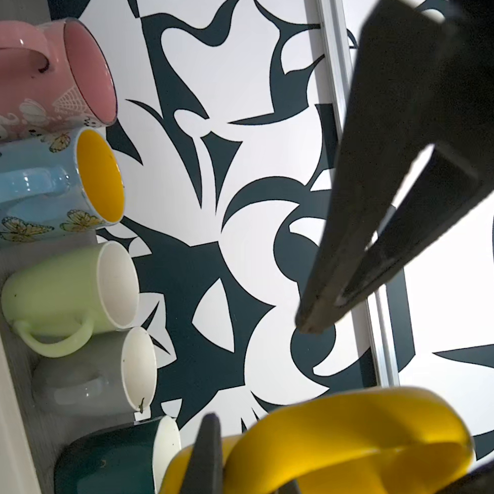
Operator: Does the green mug located at (72, 298) measure less than 2in from side to side?
Robot: No
